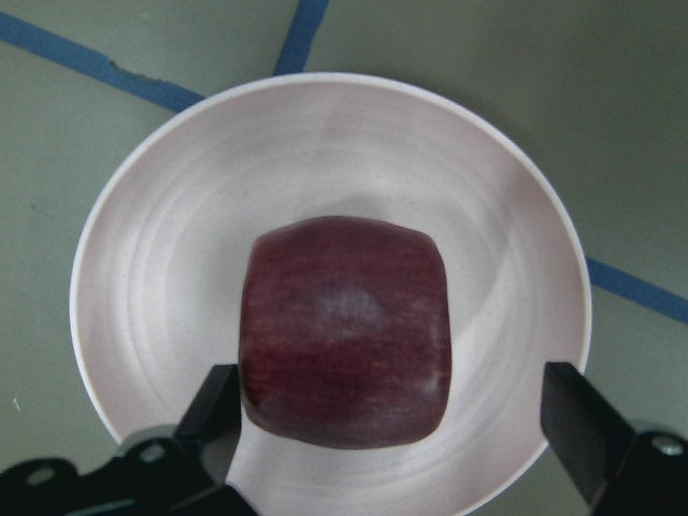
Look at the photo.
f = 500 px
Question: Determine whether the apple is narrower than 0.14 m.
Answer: yes

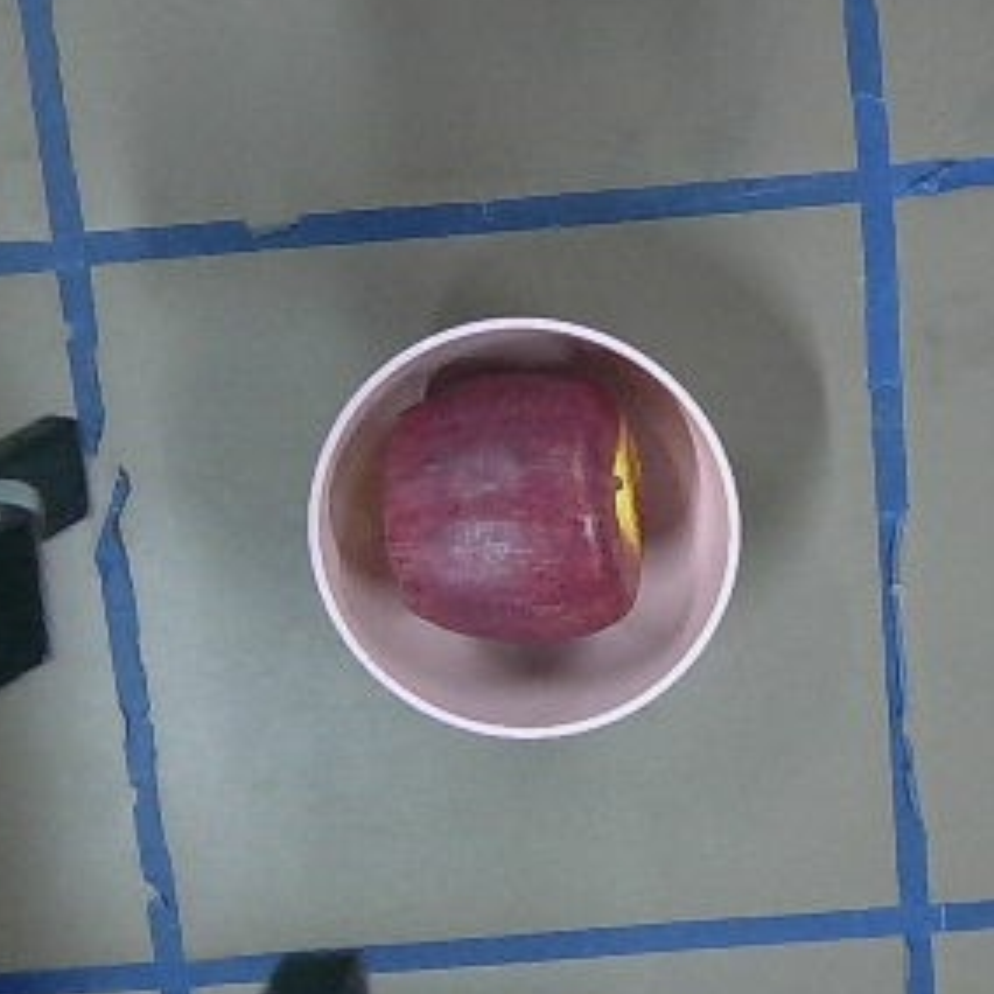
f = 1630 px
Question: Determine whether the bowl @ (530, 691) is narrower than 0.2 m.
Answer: yes

